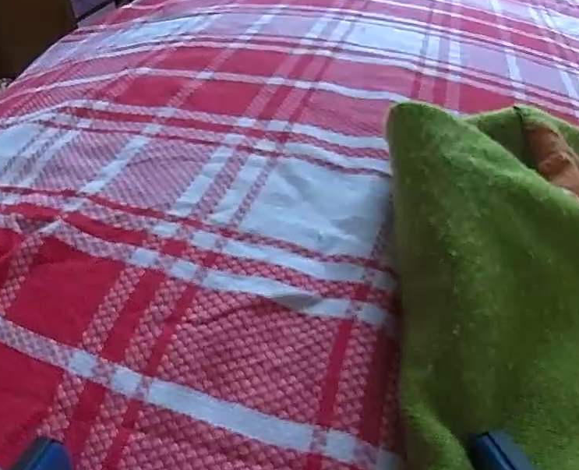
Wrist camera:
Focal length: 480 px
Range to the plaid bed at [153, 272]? Approx. 143 mm.
